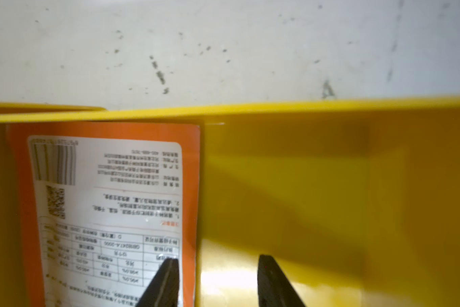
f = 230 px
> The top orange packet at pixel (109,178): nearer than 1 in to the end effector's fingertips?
nope
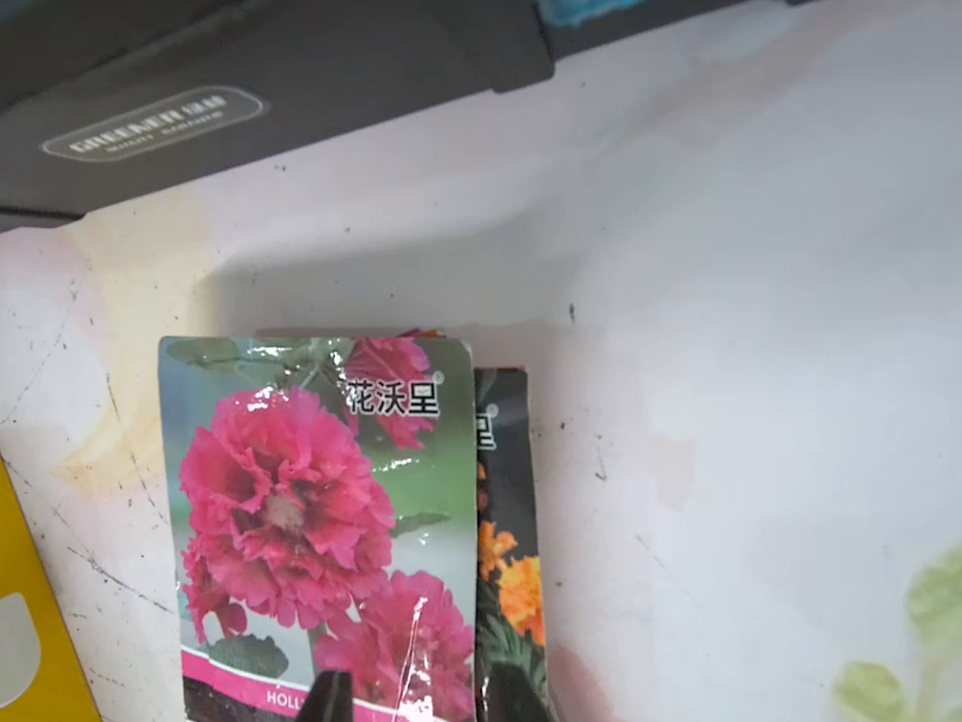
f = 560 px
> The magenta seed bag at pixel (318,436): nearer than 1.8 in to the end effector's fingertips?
nope
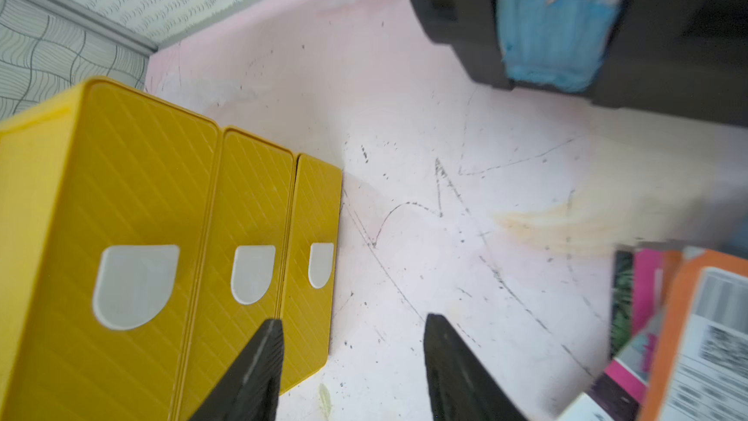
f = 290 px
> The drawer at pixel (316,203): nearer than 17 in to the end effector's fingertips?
yep
